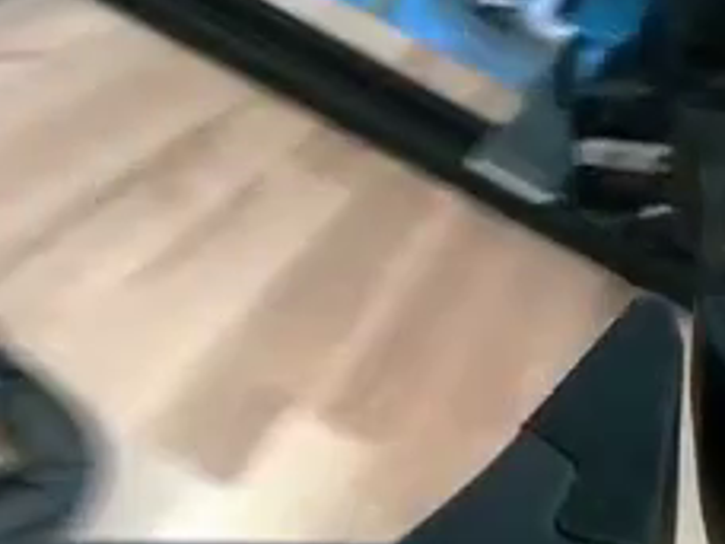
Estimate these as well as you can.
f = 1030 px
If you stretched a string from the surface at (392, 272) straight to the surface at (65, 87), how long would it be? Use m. 0.195 m
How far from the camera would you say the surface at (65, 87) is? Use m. 0.563 m
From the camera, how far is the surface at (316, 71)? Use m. 0.647 m
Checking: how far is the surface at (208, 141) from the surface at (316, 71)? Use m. 0.108 m
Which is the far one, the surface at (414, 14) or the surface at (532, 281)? the surface at (414, 14)
